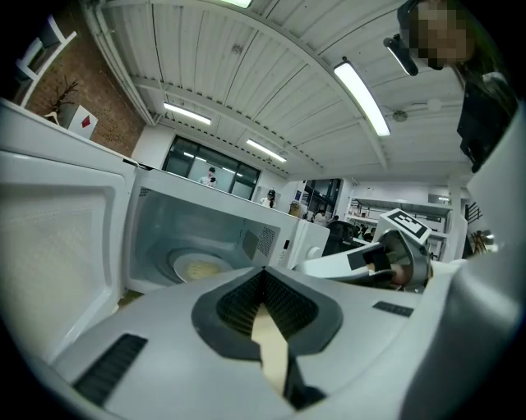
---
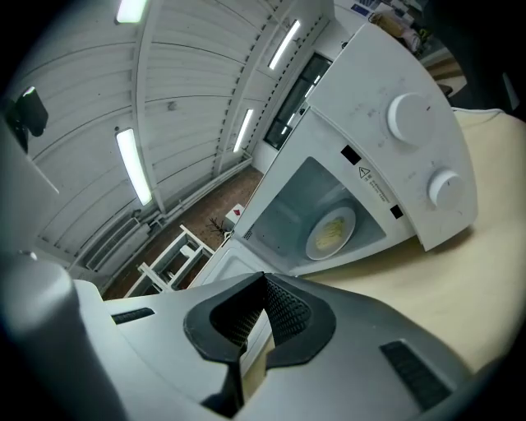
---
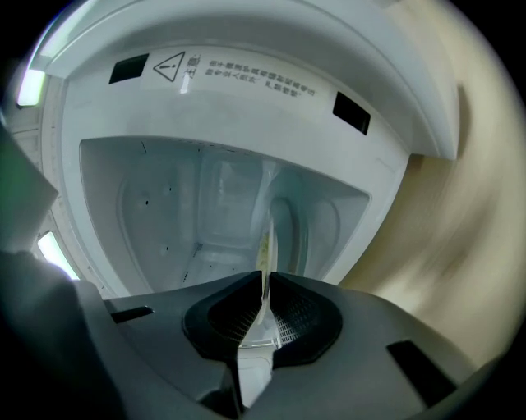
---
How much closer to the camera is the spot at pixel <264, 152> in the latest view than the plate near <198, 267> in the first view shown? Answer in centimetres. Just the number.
20
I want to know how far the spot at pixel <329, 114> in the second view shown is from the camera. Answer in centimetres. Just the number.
8
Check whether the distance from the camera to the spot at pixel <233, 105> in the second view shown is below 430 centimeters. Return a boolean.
true
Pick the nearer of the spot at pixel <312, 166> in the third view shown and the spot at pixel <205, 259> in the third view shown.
spot at pixel <312, 166> in the third view shown
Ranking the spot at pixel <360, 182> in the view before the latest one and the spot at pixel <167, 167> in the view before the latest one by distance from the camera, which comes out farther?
spot at pixel <167, 167> in the view before the latest one
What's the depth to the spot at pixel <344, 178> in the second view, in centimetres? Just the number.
14
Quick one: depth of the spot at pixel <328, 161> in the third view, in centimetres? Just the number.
7
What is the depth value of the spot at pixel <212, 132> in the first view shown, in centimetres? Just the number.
348
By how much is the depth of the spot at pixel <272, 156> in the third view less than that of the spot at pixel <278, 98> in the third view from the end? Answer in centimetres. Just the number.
166
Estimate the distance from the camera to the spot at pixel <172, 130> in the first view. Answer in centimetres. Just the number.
303
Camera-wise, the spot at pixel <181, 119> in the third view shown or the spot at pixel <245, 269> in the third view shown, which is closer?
spot at pixel <181, 119> in the third view shown
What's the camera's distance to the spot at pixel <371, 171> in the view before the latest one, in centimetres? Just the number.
12
